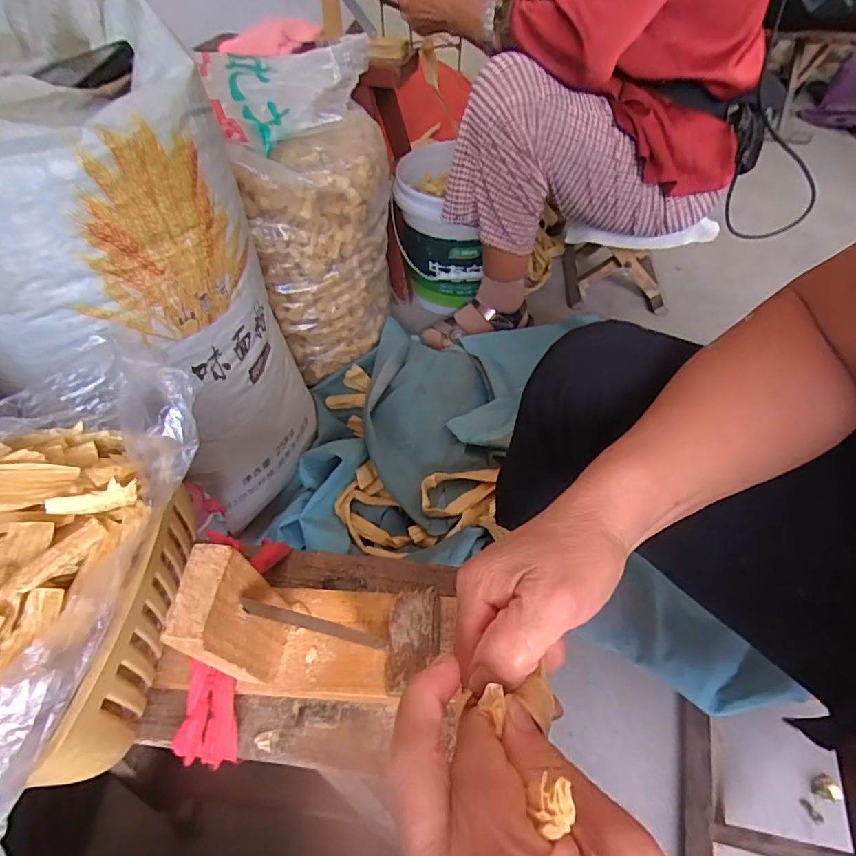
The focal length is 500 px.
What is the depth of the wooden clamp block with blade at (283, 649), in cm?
26.1
